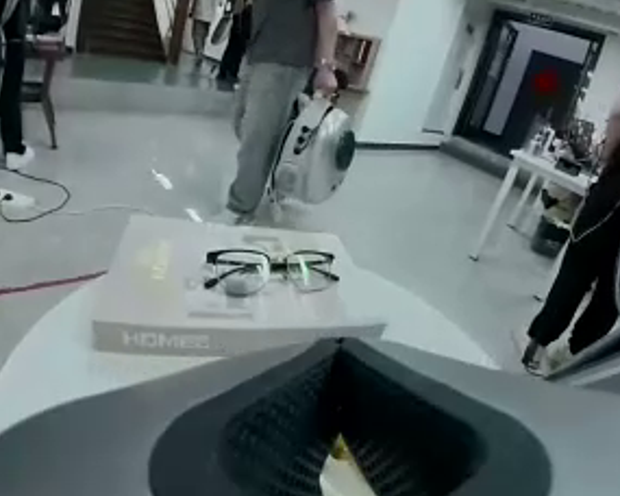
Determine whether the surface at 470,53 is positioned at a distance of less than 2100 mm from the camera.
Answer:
No.
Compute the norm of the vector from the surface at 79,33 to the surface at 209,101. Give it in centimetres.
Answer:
Just about 247.5 cm.
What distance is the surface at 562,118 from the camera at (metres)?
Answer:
The camera is 4.127 m from the surface at 562,118.
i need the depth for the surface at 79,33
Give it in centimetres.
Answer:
I'd estimate 344.9 cm.
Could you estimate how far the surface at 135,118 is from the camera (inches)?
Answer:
It's about 109.5 in away.
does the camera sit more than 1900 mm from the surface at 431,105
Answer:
Yes.
